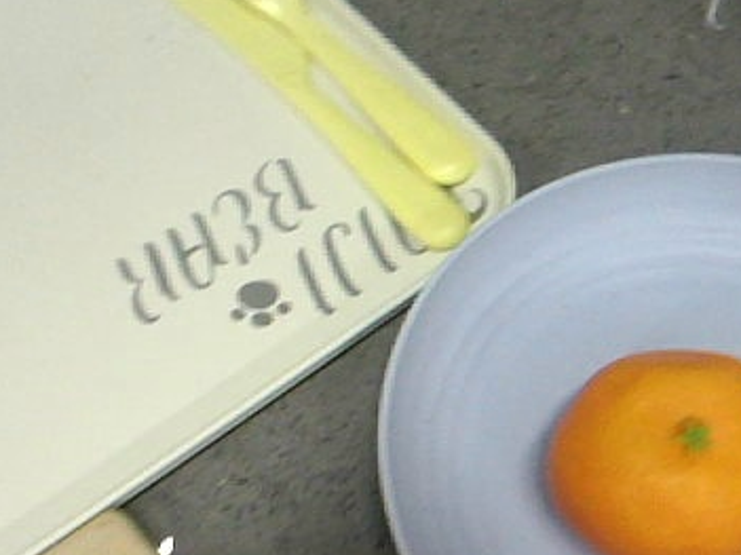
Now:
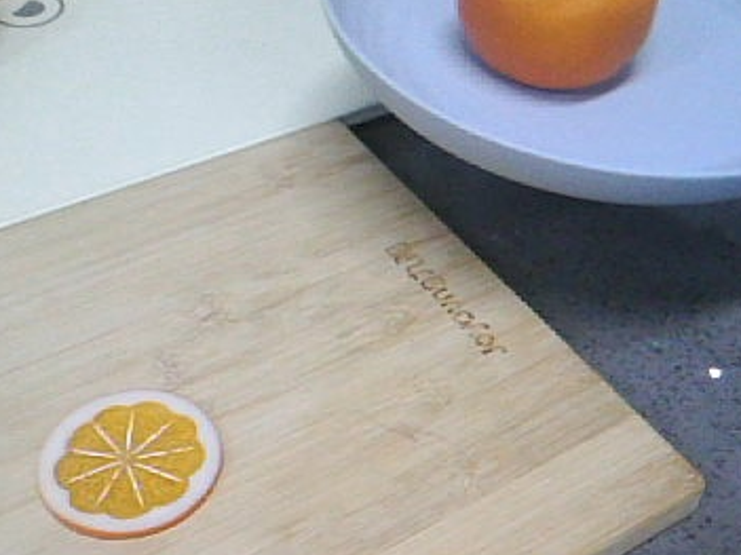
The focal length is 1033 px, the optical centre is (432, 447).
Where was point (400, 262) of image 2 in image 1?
out of view
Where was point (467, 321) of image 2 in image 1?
out of view
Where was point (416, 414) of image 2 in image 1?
out of view
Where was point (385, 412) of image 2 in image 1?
out of view
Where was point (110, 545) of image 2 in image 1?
out of view
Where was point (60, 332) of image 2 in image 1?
out of view
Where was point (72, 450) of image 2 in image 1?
out of view
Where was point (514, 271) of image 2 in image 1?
out of view
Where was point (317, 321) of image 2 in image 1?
out of view
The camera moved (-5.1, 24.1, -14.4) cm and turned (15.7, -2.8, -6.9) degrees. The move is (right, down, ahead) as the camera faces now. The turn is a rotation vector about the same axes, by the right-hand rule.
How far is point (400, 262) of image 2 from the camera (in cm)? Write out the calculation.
In image 1: out of view, so can't triangulate
Depth by eye ~ 40.4 cm
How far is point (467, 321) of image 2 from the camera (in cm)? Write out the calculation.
In image 1: out of view, so can't triangulate
Depth by eye ~ 38.5 cm
